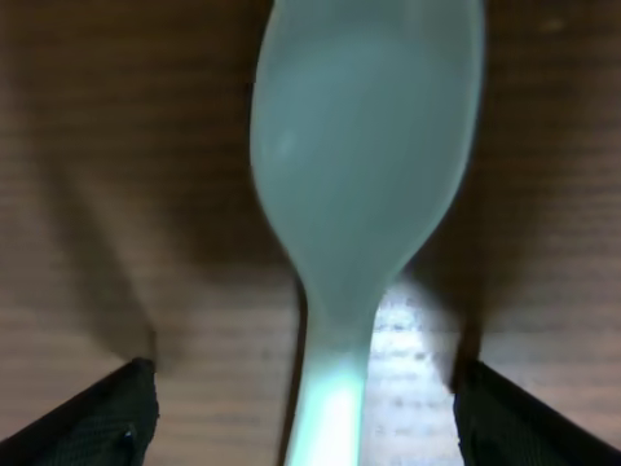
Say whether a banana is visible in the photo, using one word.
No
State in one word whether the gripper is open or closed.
Open
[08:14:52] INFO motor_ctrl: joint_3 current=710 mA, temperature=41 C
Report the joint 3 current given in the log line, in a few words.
710 mA
depth from camera for the spoon seen at (362, 194)
(Unit: inches) Digits only.
2.8
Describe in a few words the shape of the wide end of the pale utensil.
A rounded oval
